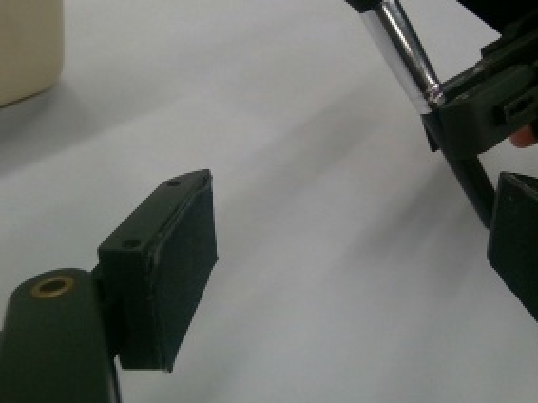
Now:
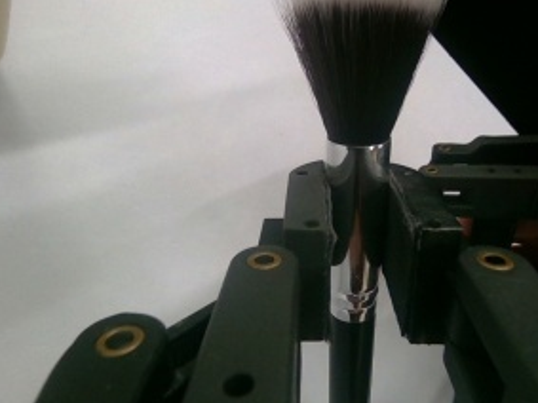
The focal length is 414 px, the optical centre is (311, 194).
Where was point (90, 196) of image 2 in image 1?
[154, 163]
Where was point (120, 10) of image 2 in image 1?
[139, 9]
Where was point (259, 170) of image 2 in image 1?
[285, 121]
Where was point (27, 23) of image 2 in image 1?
[70, 35]
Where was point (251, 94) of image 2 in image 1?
[265, 58]
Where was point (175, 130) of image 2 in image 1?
[208, 100]
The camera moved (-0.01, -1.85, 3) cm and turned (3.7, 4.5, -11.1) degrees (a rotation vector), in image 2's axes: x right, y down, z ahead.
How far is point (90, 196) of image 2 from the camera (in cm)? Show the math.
In image 1: (154, 163)
Lens distortion: small
Without the rotation = (154, 163) rotated by (-3.7, -4.5, 11.1) degrees = (123, 155)
Shift in y = 155 - 196 = -41 px
Pixels from centre = 155 - 194 = -39 px
Depth = (focal length × move down - pixels from centre × move ahead) / shift = (414 × (-1.85) - (-39) × 3) / (-41) = (-765.9 - (-117)) / (-41) = -648.9 / (-41) = 15.8 cm
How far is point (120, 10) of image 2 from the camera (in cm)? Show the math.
In image 1: (139, 9)
Lens distortion: small
Without the rotation = (139, 9) rotated by (-3.7, -4.5, 11.1) degrees = (143, 2)
Shift in x = 143 - 120 = 23 px
Pixels from centre = 143 - 311 = -168 px
Depth = (focal length × move right - pixels from centre × move ahead) / shift = (414 × (-0.01) - (-168) × 3) / 23 = (-4.14 - (-504)) / 23 = 499.86 / 23 = 21.7 cm
